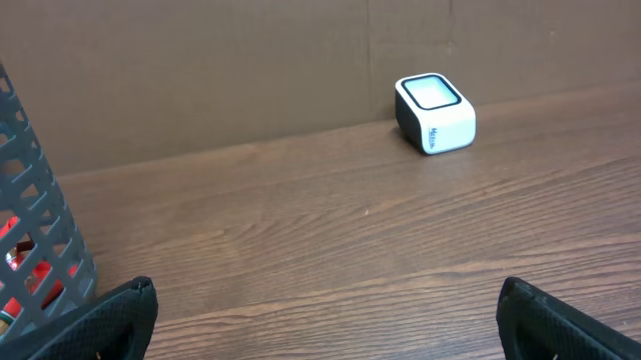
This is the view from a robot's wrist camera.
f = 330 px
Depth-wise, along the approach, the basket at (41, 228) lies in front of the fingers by 139 millimeters.
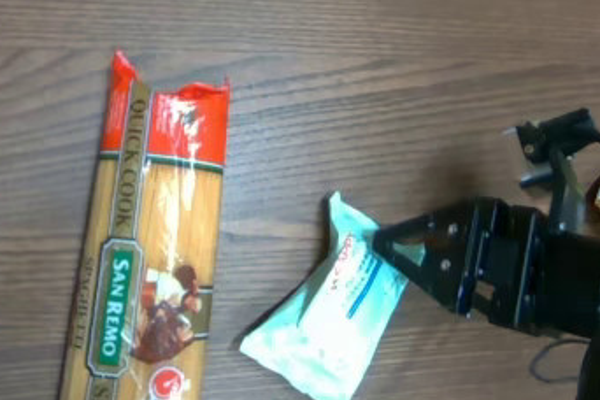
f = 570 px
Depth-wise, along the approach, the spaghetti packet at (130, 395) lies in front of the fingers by 164 millimeters.
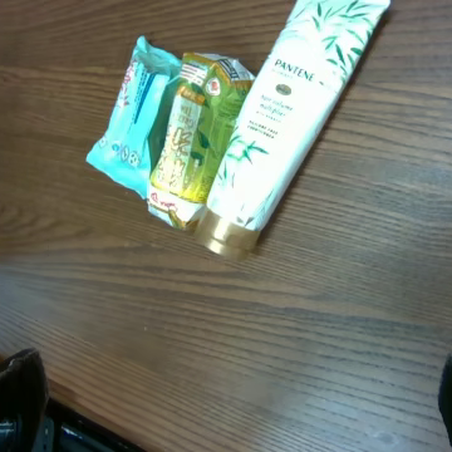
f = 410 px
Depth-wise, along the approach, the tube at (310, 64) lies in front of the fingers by 240 millimeters.
